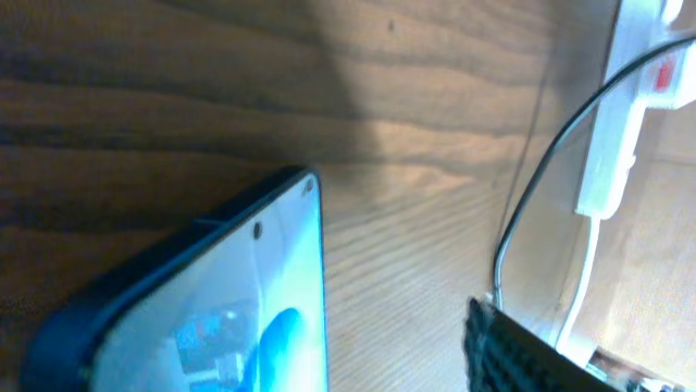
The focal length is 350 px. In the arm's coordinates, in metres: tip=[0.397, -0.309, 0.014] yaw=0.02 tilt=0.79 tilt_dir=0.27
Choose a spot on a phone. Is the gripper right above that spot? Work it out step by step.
Phone: pixel (201, 320)
Spot straight below the gripper: (308, 296)
Gap right in the picture ≈ -0.037 m
Gap up in the picture ≈ 0.016 m (measured in the arm's xy plane; from this camera angle, the point appears below the landing spot)
Picture right, in the arm's axes = (cos(yaw), sin(yaw)) = (cos(0.02), sin(0.02)) = (1.000, 0.020)
Picture up, in the arm's axes = (-sin(yaw), cos(yaw)) = (-0.020, 1.000)
Move = gap right × picture right + gap up × picture up = -0.037 × (1.000, 0.020) + 0.016 × (-0.020, 1.000) = (-0.037, 0.015) m
Target = tip + move = (0.397, -0.309) + (-0.037, 0.015) = (0.360, -0.294) m
Distance to move = √((-0.037)² + 0.015²) = 0.040 m
Lined up (within 0.02 m)? 0.040 ≥ 0.02, so no
